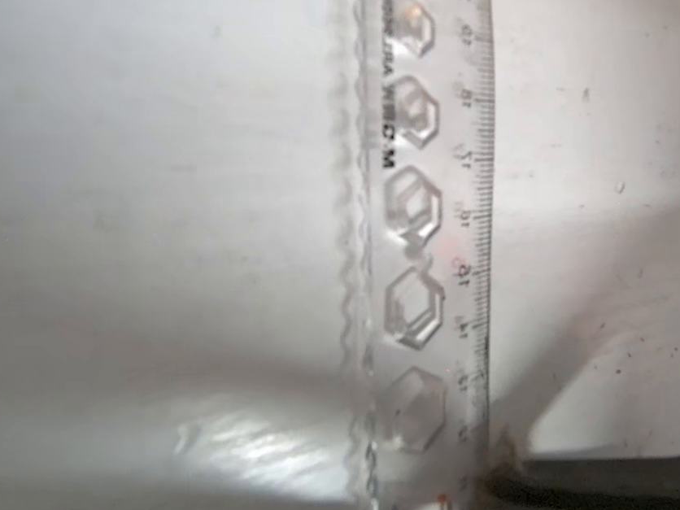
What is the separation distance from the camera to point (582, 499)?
0.10 meters

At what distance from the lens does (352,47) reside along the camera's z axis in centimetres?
8.2

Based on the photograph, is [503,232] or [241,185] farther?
[503,232]

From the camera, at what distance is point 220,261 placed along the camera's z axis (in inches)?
3.12

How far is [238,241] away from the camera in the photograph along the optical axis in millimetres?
80

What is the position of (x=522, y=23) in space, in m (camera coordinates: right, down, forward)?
(0.034, -0.040, 0.096)

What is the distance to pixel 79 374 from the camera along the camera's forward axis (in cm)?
7.4

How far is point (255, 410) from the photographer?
8.6cm

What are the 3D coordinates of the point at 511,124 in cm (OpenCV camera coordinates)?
(3.3, -2.3, 9.9)

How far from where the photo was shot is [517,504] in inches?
4.18

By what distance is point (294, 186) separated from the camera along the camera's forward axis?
0.08 meters

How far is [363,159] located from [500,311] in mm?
42

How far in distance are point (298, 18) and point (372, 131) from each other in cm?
1.9

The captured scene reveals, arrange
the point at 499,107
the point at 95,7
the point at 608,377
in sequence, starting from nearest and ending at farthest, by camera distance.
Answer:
the point at 95,7 → the point at 499,107 → the point at 608,377

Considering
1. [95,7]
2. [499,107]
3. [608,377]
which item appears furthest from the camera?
[608,377]

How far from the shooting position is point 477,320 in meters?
0.10

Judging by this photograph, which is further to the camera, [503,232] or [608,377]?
[608,377]

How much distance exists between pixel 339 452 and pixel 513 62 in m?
0.07

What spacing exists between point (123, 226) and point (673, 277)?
13.3cm

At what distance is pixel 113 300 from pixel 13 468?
0.02 meters

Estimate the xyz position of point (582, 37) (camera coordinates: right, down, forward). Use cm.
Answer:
(5.0, -4.2, 10.3)

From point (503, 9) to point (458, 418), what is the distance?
2.81 inches
